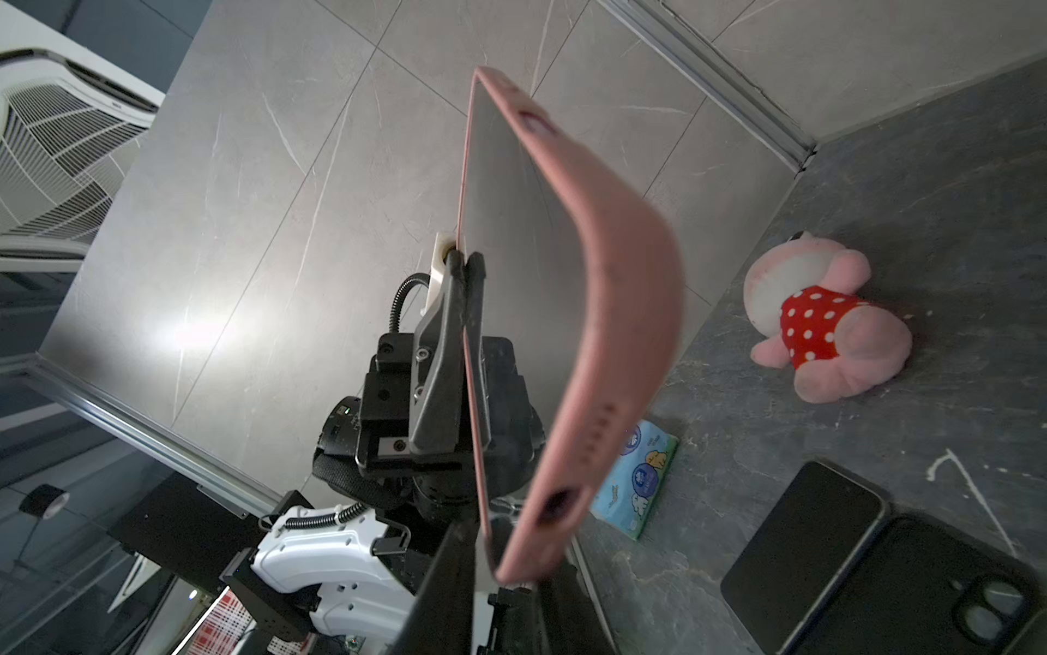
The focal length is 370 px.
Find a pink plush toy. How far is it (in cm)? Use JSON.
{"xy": [845, 342], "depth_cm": 30.1}
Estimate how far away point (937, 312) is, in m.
0.32
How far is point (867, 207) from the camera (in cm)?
43.4
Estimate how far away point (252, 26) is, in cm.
59.7
